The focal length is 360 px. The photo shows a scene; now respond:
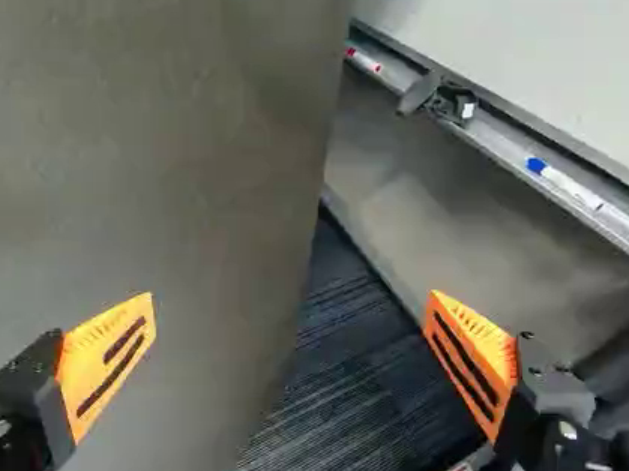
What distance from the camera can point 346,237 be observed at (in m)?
1.364

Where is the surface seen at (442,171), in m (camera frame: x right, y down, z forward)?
(0.332, -0.169, 0.971)

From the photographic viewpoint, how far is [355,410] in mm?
957

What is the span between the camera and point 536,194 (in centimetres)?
78.0

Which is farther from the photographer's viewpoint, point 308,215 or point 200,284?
point 308,215

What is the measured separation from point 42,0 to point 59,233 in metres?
0.097

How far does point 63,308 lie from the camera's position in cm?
18.2

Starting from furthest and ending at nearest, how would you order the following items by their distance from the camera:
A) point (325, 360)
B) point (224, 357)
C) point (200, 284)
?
point (325, 360) → point (224, 357) → point (200, 284)

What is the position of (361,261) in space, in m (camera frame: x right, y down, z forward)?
(0.160, 0.092, 1.297)

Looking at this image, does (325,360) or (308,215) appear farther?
(325,360)

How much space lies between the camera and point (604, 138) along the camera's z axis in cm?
54.6

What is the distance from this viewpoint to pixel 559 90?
1.878ft

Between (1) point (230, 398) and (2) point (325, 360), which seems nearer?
(1) point (230, 398)

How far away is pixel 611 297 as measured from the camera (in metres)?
0.716

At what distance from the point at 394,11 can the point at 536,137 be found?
417mm

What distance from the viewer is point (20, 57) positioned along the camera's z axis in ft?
0.369

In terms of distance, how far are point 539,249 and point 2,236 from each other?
0.903 metres

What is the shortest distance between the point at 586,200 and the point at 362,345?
69.8cm

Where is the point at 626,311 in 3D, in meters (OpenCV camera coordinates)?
(0.565, 0.137, 0.702)

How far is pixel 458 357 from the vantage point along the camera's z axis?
156mm

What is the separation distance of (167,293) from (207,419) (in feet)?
1.027

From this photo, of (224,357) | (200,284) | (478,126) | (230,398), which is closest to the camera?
(200,284)

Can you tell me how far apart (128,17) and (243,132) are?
0.119 metres
